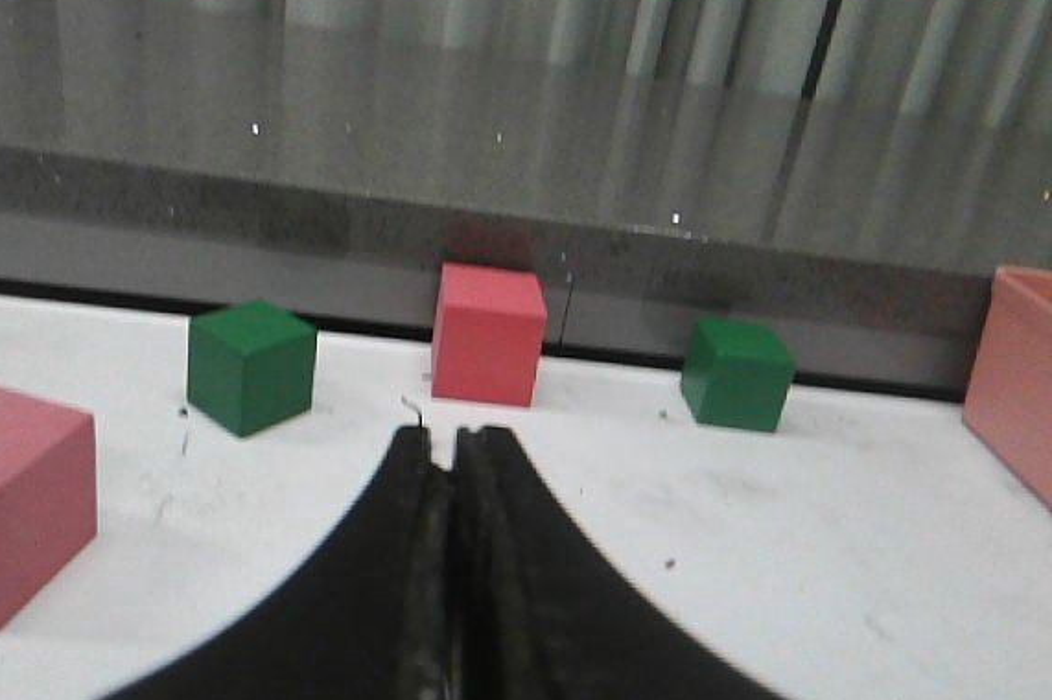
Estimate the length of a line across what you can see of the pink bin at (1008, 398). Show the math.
Physical span ≈ 12.1 cm
Edge pixels: (1007, 268), (1007, 465)
Span in pixels = 465 − 268 = 197 px
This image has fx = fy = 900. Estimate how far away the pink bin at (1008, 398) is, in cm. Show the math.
Depth = focal length × physical span ÷ span in pixels = 900 × 12.1 ÷ 197 = 55.3 cm
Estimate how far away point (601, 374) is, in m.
0.59
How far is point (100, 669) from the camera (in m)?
0.32
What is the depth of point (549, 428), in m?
0.52
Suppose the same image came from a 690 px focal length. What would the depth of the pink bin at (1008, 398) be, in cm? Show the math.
Depth = focal length × physical span ÷ span in pixels = 690 × 12.1 ÷ 197 = 42.4 cm
